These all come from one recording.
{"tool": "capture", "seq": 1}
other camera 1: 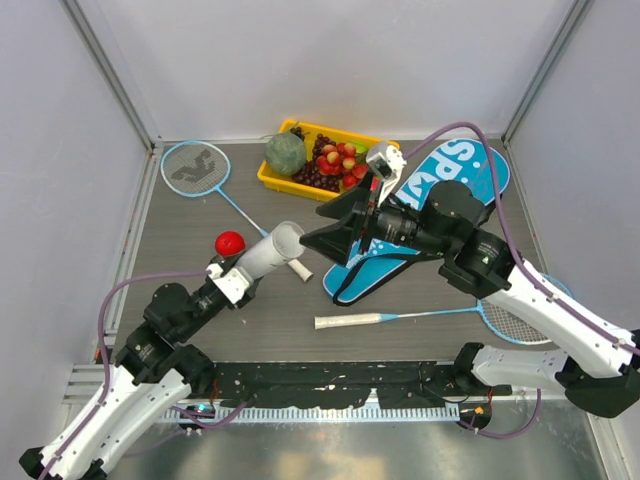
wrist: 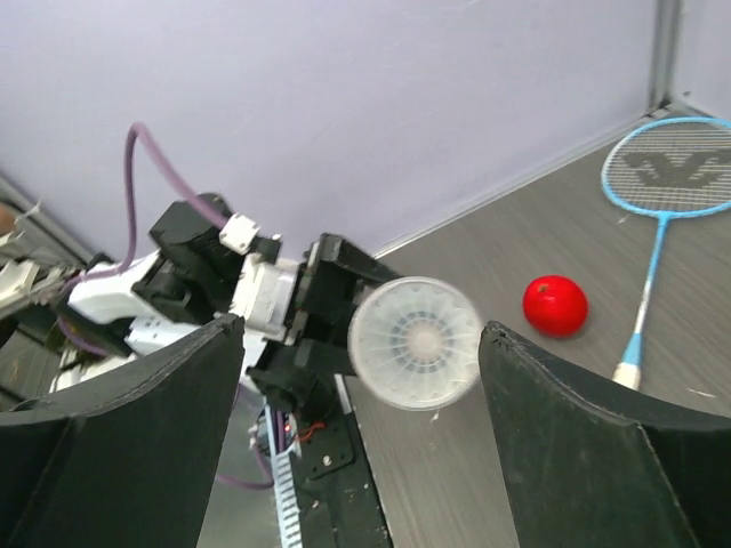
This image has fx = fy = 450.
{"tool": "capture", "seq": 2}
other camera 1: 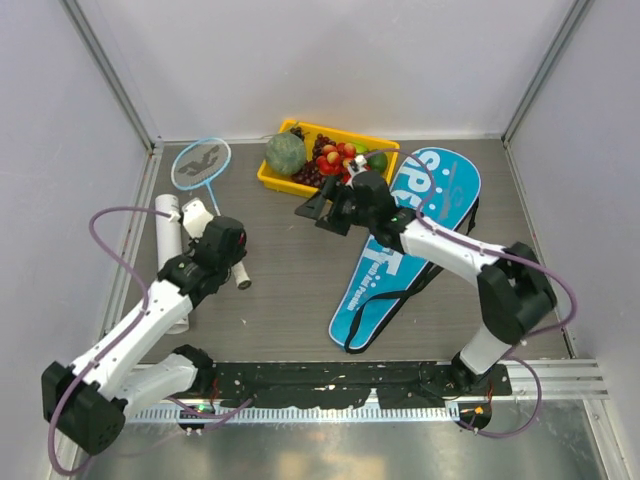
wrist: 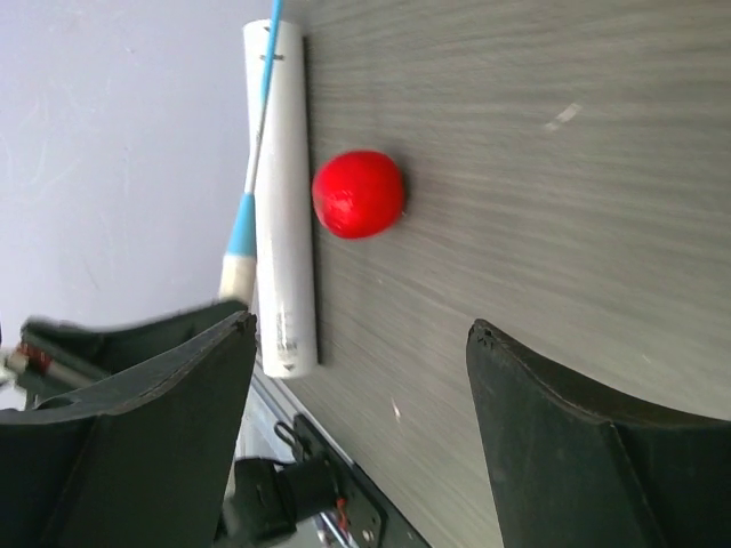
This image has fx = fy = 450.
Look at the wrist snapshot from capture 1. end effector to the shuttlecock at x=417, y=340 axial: 0.045 m.
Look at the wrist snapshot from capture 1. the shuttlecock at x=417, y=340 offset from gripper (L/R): 0.030 m to the right.
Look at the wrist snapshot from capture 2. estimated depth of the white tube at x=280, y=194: 0.491 m.
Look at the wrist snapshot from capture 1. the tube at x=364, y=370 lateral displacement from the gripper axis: 0.001 m to the right.
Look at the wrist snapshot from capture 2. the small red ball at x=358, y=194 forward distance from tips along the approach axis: 0.191 m.
